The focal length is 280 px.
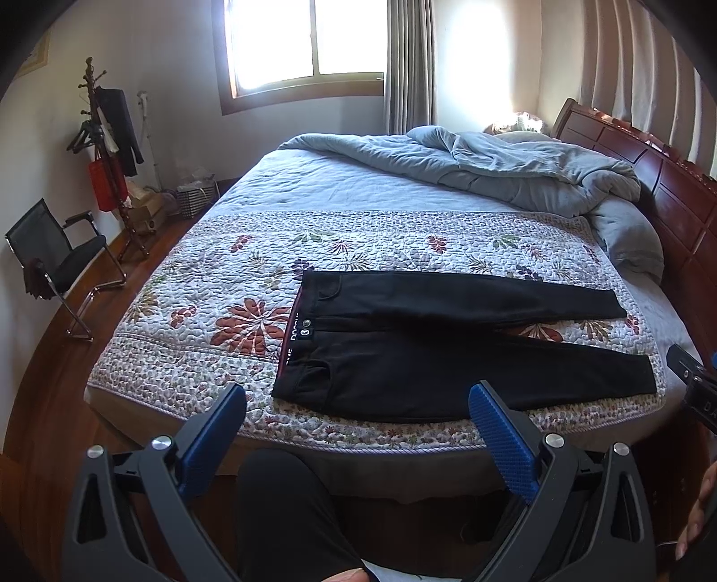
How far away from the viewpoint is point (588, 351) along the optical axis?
460mm

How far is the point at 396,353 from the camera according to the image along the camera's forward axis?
1.622 feet

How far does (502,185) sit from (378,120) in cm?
141.8

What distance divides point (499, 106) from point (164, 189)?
10.586ft

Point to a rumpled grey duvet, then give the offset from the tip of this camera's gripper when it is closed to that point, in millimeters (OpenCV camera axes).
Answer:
[493, 166], offset (577, -620, 827)

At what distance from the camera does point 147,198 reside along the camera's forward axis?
180.6cm

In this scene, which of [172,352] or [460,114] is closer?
[172,352]

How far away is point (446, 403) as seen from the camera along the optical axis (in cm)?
42.7

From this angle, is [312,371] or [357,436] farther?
[312,371]

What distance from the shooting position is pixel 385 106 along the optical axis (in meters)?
1.683

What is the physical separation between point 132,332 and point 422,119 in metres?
2.164

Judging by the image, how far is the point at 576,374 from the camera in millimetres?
430

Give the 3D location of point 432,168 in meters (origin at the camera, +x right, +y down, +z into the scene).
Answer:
(0.342, -0.620, 1.112)

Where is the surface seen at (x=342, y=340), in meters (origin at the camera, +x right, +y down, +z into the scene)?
(-0.029, 0.071, 0.525)

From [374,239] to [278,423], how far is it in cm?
58.8

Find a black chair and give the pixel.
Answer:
[58,260]

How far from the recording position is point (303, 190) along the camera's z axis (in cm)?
113.2

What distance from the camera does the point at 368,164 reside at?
1.308 meters

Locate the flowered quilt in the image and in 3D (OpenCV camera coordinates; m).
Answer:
(224,278), at (-0.361, -0.070, 0.682)

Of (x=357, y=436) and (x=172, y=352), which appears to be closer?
(x=357, y=436)
